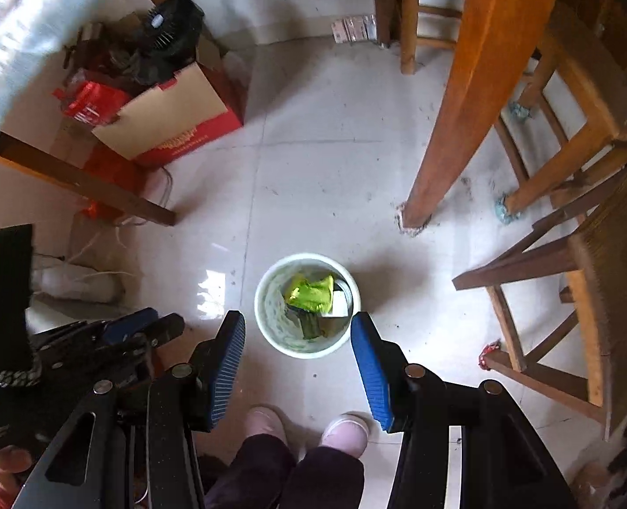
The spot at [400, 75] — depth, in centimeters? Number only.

67.9

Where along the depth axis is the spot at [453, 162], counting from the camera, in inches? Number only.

10.8

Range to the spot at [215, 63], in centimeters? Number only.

59.6

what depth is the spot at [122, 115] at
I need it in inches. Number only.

19.7

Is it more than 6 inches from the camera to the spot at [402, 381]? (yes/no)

No.

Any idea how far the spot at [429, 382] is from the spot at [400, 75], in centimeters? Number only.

87.9

